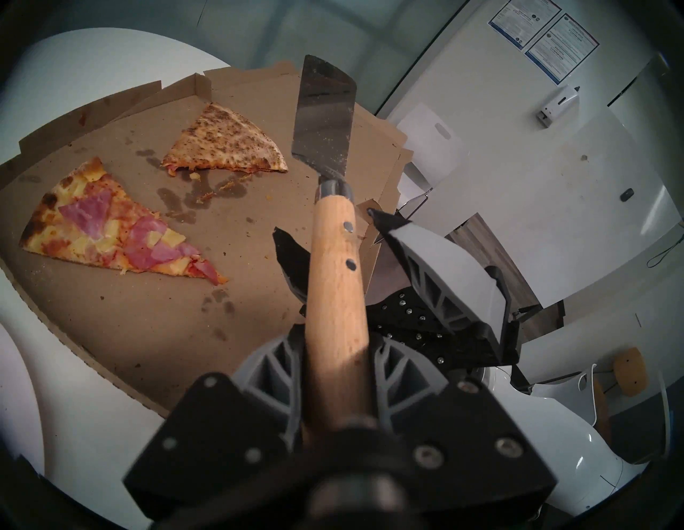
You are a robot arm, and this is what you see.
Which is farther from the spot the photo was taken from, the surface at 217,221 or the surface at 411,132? surface at 411,132
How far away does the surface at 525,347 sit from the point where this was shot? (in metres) 1.85
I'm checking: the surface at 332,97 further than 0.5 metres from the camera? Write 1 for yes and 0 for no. 0
